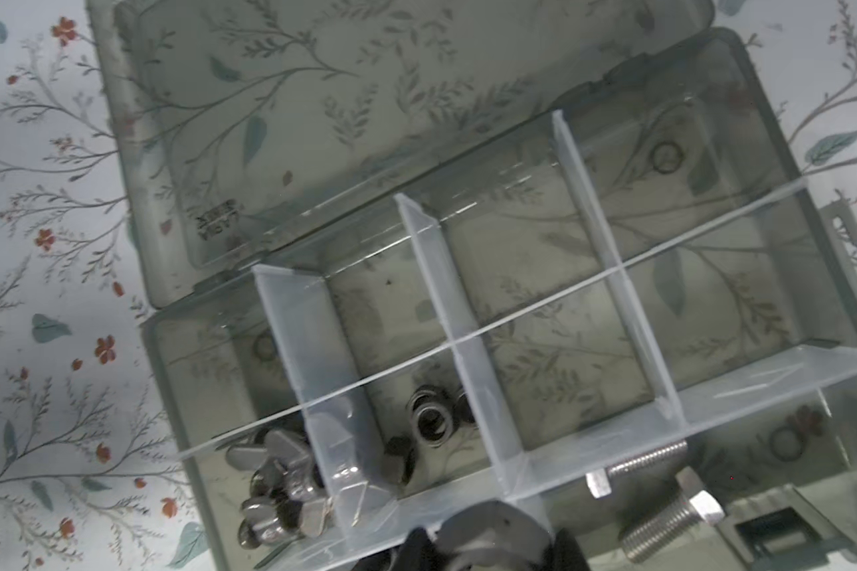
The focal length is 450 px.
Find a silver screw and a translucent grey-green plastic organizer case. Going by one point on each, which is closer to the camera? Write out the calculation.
Silver screw: at (691, 510), depth ≈ 20.1 cm
Translucent grey-green plastic organizer case: at (470, 224), depth ≈ 24.1 cm
Depths: 20.1 < 24.1
Closer: silver screw
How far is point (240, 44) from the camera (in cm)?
26.6
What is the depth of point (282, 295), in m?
0.209
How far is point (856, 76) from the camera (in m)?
0.211
